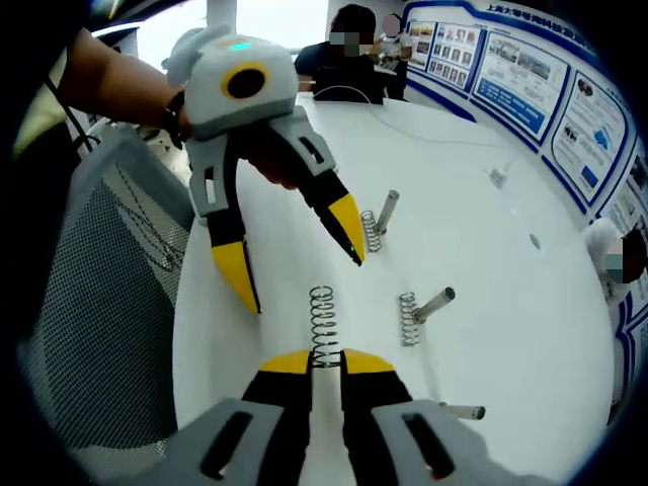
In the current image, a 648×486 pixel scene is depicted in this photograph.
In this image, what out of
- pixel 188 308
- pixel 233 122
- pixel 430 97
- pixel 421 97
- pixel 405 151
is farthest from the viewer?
pixel 421 97

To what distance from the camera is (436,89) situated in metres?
2.263

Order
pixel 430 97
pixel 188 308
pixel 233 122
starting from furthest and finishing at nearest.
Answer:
pixel 430 97, pixel 188 308, pixel 233 122

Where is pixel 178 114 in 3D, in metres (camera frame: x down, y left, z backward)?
(-0.124, 0.137, -0.131)

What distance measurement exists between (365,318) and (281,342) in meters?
0.078

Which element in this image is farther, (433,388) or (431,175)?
(431,175)

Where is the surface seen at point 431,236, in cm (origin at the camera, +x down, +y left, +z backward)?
(-1.7, -13.5, -25.5)

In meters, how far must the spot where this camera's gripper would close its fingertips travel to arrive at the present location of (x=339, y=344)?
0.053

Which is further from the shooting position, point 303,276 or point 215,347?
point 303,276

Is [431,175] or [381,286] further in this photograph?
[431,175]

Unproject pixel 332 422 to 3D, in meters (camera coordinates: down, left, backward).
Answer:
(0.142, -0.004, -0.133)

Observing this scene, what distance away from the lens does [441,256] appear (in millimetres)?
237

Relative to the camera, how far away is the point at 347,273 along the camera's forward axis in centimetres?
21.5

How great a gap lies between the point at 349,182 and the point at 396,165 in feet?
0.364

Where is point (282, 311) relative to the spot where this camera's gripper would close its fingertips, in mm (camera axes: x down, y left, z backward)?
(-5, 45, -61)

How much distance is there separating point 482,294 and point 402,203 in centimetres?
16.6

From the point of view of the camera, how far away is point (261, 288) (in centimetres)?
19.7

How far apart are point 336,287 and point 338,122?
1.341 ft

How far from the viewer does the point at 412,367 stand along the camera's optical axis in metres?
0.164

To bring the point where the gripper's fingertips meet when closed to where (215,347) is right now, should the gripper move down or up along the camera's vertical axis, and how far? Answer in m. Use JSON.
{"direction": "down", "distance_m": 0.027}

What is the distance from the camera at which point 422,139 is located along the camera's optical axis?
0.438 m

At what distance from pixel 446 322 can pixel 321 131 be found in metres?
0.408

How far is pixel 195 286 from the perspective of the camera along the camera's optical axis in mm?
191

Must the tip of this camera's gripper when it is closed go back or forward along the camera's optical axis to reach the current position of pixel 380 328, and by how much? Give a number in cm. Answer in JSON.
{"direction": "forward", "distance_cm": 5.9}

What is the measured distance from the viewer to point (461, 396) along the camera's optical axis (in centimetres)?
14.3

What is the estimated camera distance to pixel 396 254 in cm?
23.3

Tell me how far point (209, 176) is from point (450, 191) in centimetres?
35.7
